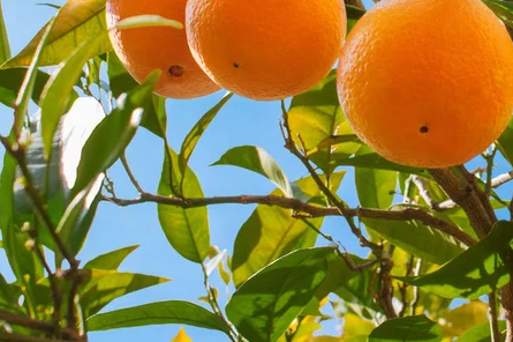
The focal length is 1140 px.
* **further back: the thick brown branch near (303, 210) or the orange near (429, 77):** thick brown branch
* **the orange near (429, 77) grip opening (mm):** 69
* **estimated 3D distance, the thick brown branch near (303, 210) to the orange near (429, 77) (mm):** 138
* **the thick brown branch near (303, 210) span across (mm):** 5
